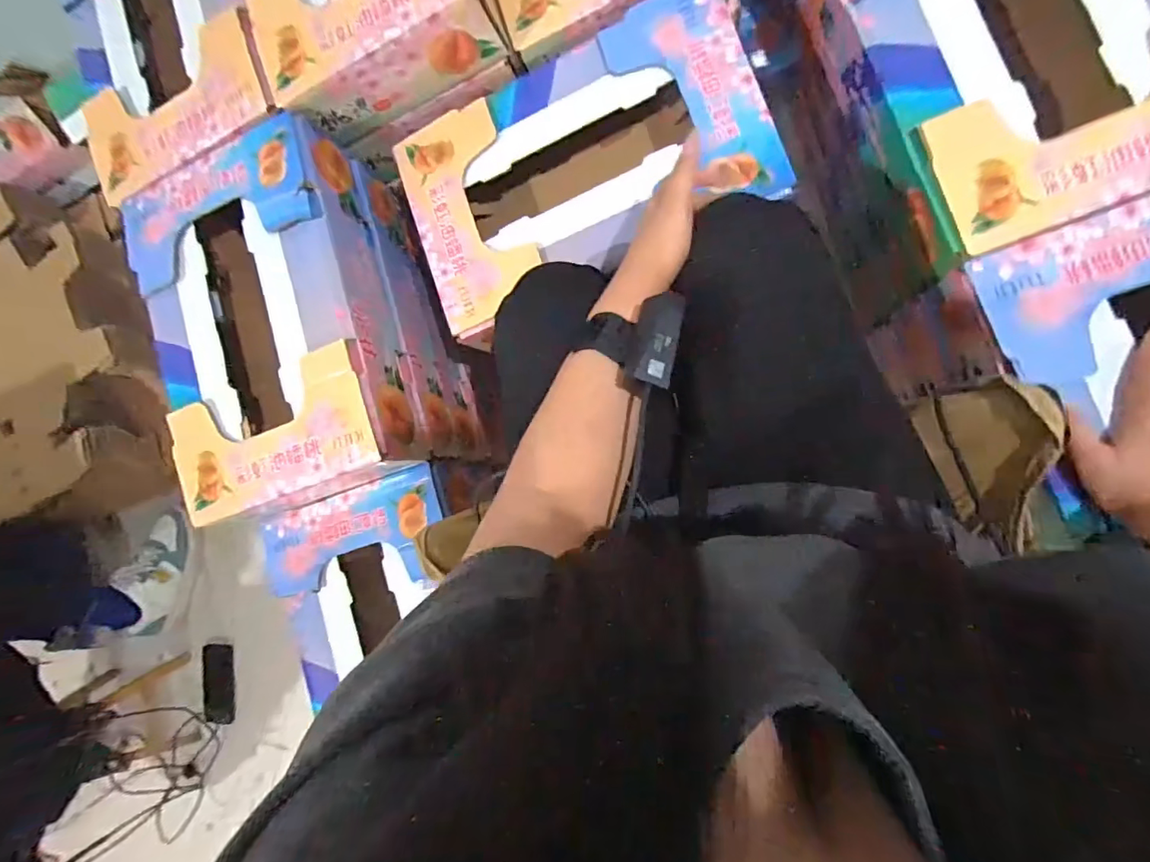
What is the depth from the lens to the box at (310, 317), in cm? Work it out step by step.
Edge pixels: (291, 116), (291, 506)
Physical size parallel to the image plane: about 45.1 cm
Size in the image = 506 - 116 = 390 px
Focal length: about 540 px
Distance from the camera = focal length * physical size / size in the image = 540 * 45.1 / 390 = 62.4 cm
